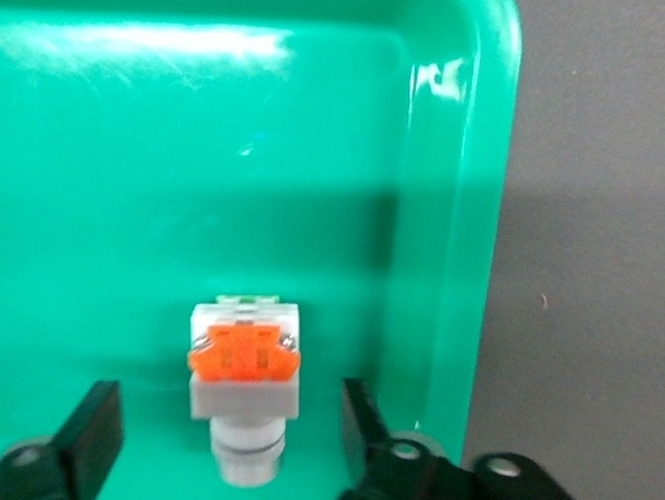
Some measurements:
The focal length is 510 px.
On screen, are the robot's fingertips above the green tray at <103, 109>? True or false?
false
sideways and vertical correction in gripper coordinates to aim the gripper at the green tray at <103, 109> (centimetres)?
4.6 to the left, 10.4 up
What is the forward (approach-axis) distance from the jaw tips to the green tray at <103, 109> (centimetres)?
2.3
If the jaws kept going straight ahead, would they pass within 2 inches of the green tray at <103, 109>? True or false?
false
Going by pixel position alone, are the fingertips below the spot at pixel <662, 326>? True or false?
true
